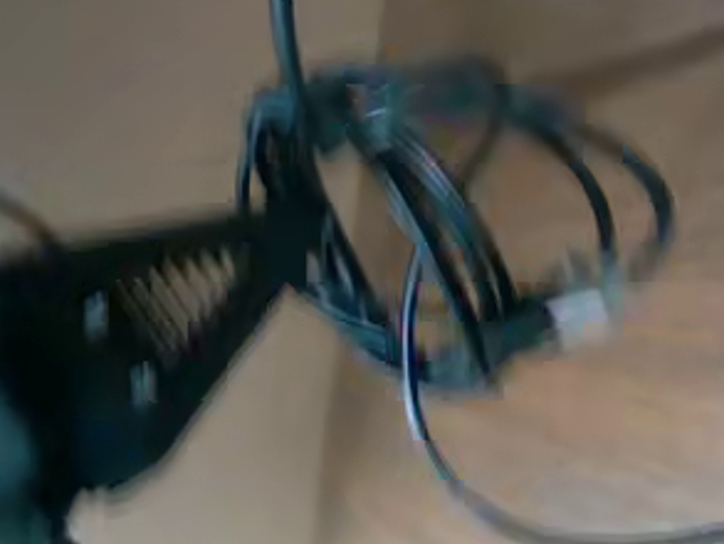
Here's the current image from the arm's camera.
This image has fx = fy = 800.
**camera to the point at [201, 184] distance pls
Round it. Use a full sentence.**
The estimated depth of the point at [201, 184] from the camera is 87 centimetres.

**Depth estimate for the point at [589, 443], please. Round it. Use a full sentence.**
The camera is separated from the point at [589, 443] by 40 centimetres.

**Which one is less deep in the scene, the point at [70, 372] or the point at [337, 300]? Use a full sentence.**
Of the point at [70, 372] and the point at [337, 300], the camera is closer to the point at [70, 372].

